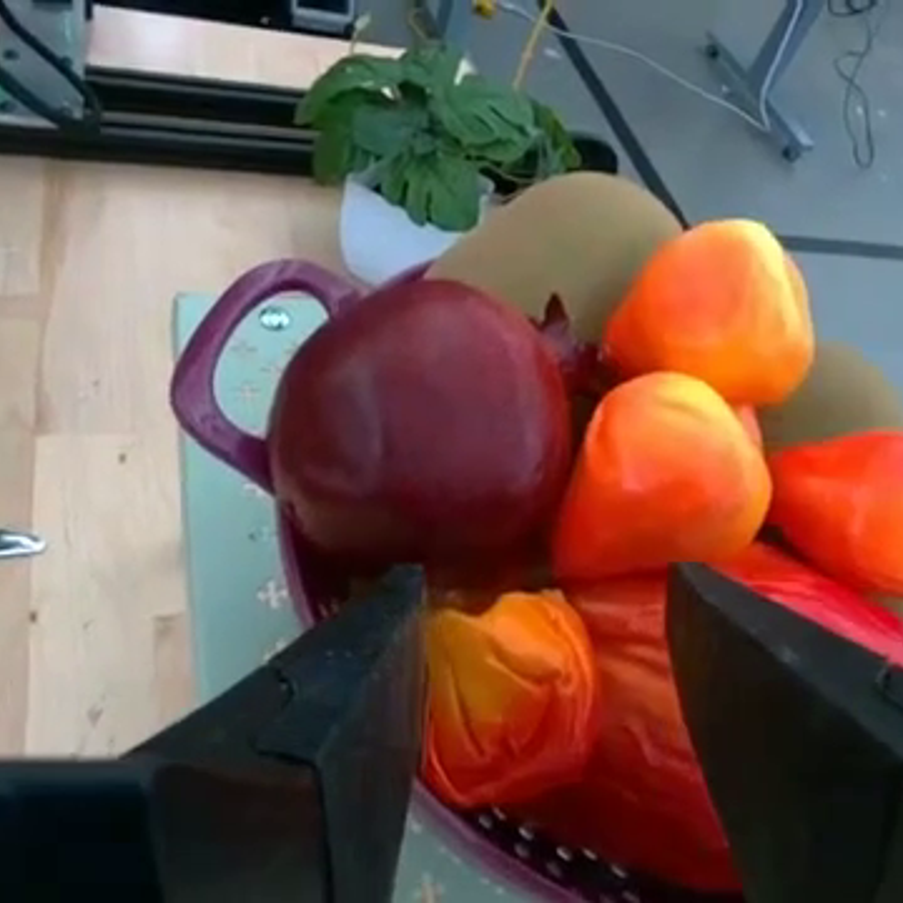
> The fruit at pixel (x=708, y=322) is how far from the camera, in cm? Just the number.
12.6
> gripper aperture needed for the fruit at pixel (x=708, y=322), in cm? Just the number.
3.0
